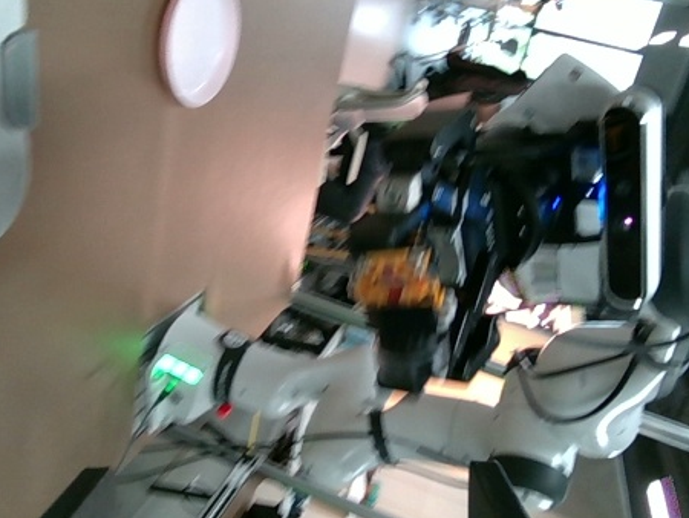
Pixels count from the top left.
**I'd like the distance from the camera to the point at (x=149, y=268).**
0.864 metres

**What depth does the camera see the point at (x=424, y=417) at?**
0.772 metres

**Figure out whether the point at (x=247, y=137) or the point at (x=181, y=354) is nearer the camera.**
the point at (x=181, y=354)

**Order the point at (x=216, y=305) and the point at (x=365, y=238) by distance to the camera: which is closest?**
the point at (x=365, y=238)

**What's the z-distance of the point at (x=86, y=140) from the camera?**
0.651 metres

